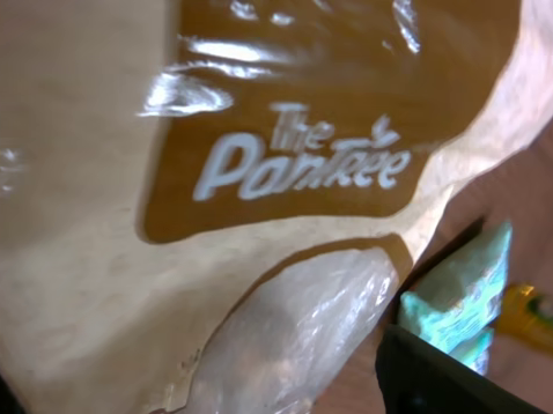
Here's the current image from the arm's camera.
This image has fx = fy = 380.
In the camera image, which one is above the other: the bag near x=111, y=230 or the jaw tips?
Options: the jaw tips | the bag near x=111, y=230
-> the bag near x=111, y=230
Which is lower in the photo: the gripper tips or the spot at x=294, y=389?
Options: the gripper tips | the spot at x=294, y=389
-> the spot at x=294, y=389
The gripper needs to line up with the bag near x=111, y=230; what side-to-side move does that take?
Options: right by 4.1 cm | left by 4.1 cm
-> left by 4.1 cm
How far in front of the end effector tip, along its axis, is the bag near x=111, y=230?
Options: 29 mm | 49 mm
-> 49 mm
